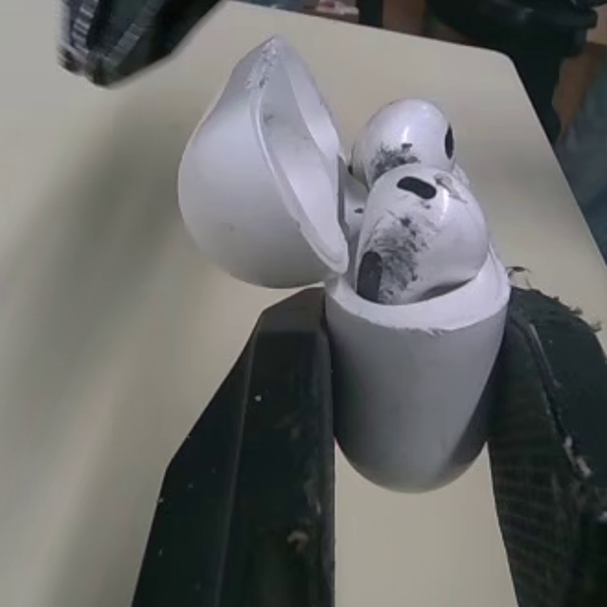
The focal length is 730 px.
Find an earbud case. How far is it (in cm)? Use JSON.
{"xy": [271, 197], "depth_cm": 7.6}
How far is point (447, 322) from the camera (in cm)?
7.1
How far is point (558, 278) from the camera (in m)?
0.310
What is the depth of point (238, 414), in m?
0.067
